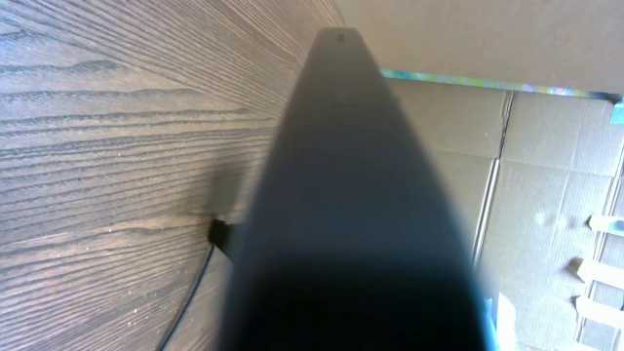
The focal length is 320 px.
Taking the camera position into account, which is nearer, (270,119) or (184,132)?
(184,132)

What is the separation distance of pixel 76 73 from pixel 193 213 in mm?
170

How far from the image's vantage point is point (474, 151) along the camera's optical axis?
1.008 m

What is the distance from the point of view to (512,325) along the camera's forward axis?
992mm

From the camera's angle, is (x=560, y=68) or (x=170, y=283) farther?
(x=560, y=68)

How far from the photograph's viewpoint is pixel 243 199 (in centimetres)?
42.1

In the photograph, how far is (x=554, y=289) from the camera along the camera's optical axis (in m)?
0.952

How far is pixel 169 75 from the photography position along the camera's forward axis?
10.46 inches

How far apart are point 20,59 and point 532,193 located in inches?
45.30

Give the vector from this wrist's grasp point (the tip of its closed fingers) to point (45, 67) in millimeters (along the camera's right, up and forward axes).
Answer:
(-152, 96, 85)

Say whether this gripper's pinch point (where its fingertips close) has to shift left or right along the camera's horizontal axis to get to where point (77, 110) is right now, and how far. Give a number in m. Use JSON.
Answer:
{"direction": "left", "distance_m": 0.149}

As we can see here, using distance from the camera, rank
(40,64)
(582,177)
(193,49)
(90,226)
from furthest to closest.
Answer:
(582,177)
(193,49)
(90,226)
(40,64)

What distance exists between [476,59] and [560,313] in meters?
0.799

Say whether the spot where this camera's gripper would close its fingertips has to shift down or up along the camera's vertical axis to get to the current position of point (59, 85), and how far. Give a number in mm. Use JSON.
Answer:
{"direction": "up", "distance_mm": 88}

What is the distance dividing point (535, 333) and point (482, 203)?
16.98 inches

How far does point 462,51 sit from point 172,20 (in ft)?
2.331

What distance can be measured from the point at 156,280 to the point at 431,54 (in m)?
0.793

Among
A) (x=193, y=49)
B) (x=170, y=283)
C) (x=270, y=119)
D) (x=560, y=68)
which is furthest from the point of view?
(x=560, y=68)

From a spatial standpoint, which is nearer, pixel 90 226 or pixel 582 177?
pixel 90 226

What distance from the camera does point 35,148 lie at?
0.599ft

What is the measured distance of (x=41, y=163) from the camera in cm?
18.7

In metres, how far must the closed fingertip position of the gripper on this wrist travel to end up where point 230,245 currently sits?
0.283

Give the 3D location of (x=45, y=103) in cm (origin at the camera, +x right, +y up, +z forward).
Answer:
(-15.6, 4.2, 18.3)

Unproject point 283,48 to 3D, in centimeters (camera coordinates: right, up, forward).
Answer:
(-4.2, 18.1, 44.8)

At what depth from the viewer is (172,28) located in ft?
0.850

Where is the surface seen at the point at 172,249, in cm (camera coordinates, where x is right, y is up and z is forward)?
(-13.7, -7.1, 30.9)

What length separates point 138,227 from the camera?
26.5cm
